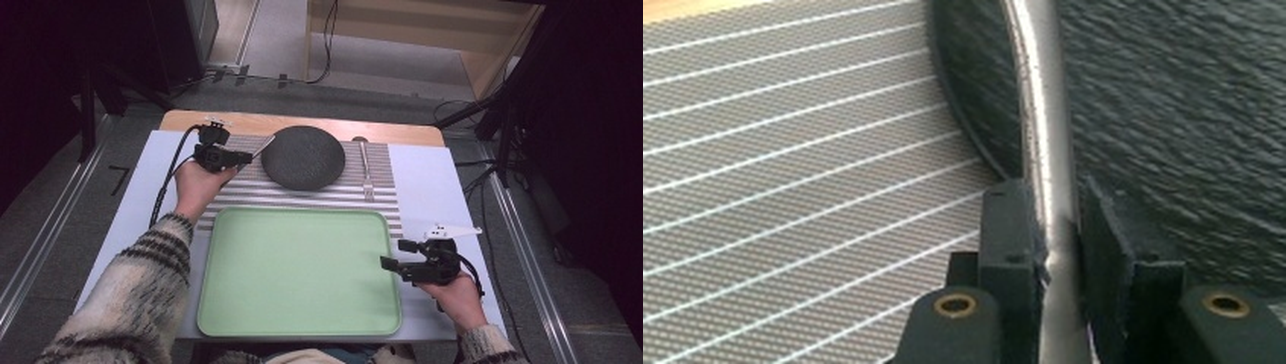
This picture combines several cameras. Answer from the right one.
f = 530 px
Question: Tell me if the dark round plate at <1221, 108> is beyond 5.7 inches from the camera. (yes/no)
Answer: Yes

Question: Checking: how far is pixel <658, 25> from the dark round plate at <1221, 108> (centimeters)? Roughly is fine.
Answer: 22 centimeters

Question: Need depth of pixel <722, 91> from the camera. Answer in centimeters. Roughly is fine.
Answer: 19 centimeters

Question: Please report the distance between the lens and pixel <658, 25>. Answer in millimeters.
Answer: 193 millimeters

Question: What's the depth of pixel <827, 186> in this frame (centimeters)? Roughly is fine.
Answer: 18 centimeters

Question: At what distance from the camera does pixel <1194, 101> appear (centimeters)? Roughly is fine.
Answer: 22 centimeters

